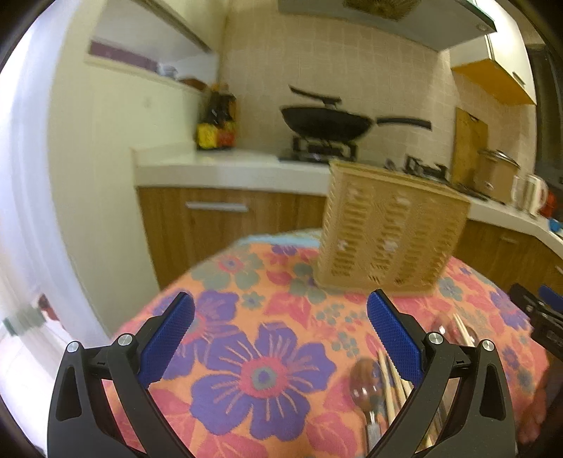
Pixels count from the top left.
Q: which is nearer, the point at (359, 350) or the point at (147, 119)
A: the point at (359, 350)
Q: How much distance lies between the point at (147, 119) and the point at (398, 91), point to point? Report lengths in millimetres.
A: 1084 mm
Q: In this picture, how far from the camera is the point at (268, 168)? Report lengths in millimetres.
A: 420 mm
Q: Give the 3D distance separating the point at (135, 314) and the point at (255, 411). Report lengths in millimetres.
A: 513 mm
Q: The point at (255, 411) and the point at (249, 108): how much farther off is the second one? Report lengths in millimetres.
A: 761 mm
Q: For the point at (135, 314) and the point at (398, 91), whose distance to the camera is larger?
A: the point at (398, 91)
